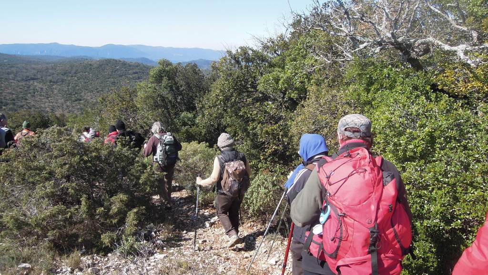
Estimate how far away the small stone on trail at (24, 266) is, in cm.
364.1
